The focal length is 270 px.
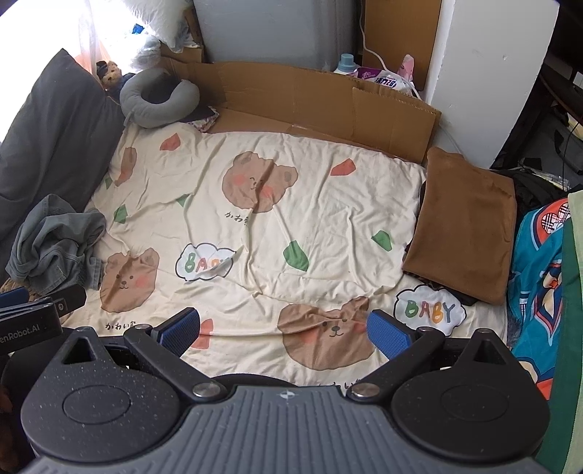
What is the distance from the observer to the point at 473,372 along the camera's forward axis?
2.20 inches

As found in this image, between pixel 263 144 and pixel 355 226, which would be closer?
pixel 355 226

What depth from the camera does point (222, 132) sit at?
887mm

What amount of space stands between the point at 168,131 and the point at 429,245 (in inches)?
33.74

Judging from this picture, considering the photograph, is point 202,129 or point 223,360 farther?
point 202,129

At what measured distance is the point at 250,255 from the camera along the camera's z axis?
2.076ft

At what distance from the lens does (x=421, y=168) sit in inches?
27.83

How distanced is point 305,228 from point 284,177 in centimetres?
17.9

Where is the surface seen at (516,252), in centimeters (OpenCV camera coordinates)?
(55.6, 1.7, 48.9)

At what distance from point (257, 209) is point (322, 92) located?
403mm

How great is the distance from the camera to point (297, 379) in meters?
0.485

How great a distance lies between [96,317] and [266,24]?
3.182 feet

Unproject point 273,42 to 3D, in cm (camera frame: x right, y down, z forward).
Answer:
(-5.0, -62.6, 66.4)

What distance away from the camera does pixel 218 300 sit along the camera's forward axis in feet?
1.913

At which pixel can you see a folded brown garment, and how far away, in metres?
[463,226], 0.503 metres

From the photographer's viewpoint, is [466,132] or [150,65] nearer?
[466,132]

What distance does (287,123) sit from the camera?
0.883 meters

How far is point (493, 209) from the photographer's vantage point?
0.518m
